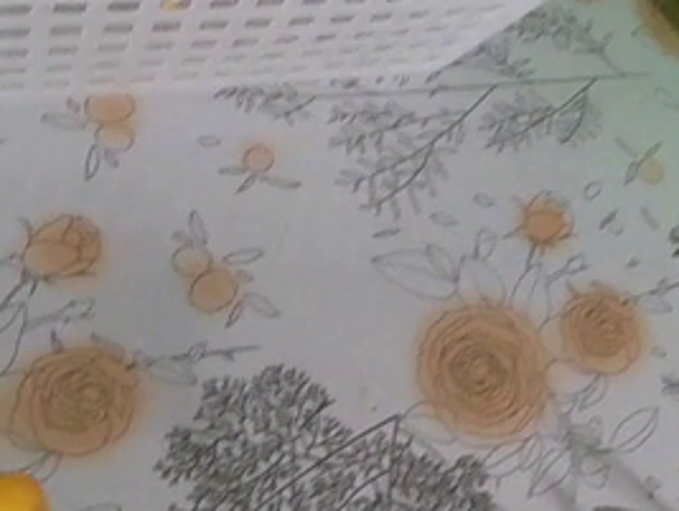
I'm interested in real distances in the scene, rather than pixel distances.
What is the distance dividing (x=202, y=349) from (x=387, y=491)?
6.0cm

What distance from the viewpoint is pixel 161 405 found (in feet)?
0.857

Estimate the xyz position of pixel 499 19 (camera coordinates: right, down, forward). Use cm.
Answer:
(4.4, -6.5, 26.7)

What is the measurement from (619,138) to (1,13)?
0.204 meters

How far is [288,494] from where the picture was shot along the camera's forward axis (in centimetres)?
25.9

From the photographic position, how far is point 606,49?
1.131ft

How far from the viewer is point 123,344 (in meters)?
0.265

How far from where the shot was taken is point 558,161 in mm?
319

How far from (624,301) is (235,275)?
119mm

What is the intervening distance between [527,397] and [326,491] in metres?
0.063

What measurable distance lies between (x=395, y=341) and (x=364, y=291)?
0.017 metres

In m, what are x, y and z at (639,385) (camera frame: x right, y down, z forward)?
(0.090, 0.040, 0.293)

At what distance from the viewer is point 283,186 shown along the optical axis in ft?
0.960

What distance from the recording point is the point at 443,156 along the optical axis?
0.310 meters

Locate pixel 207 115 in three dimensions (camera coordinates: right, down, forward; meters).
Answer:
(-0.037, -0.041, 0.297)

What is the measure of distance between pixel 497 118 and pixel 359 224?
0.208 ft

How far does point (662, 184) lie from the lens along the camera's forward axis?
1.068 ft

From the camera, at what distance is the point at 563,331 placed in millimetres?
295
